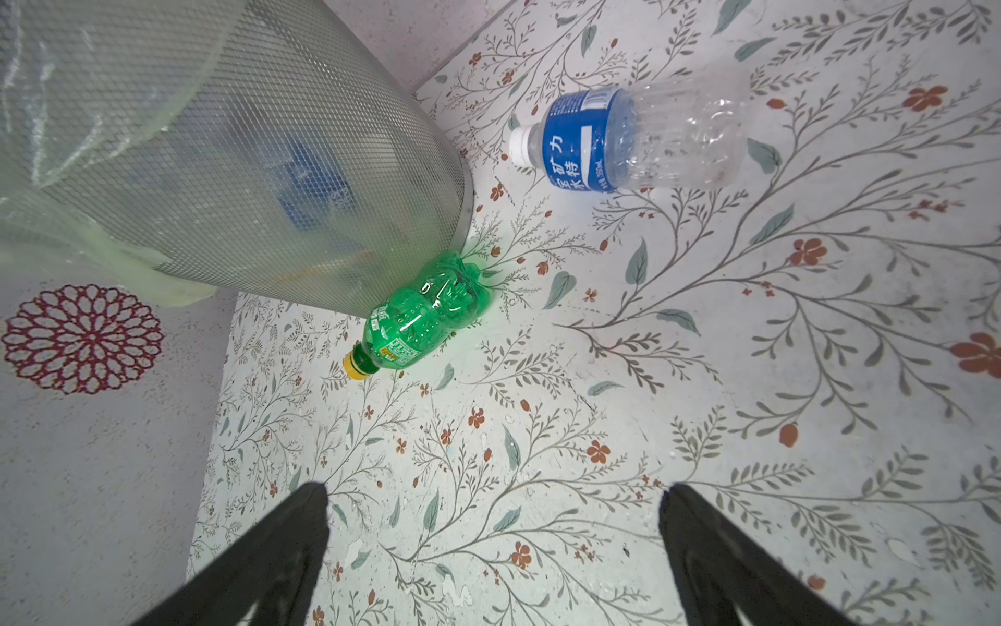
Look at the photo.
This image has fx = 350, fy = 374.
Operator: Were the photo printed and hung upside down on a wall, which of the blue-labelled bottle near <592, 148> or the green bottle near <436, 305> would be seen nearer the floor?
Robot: The blue-labelled bottle.
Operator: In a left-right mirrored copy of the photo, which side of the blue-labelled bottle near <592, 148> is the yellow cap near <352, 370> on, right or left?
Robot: Right.
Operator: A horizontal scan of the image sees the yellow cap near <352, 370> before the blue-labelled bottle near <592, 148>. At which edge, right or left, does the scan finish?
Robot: Right.
